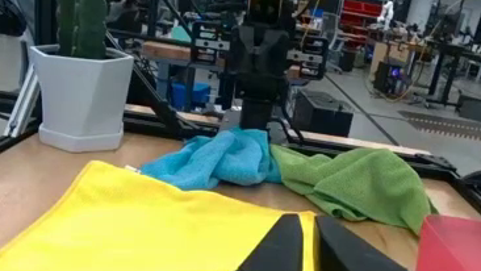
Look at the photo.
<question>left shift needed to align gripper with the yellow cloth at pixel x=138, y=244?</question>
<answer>Yes</answer>
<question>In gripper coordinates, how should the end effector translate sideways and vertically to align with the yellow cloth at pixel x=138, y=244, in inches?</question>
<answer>5.3 inches to the left and 6.5 inches down.</answer>
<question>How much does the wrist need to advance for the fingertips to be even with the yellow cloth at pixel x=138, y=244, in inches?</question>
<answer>Approx. 11.1 inches.</answer>
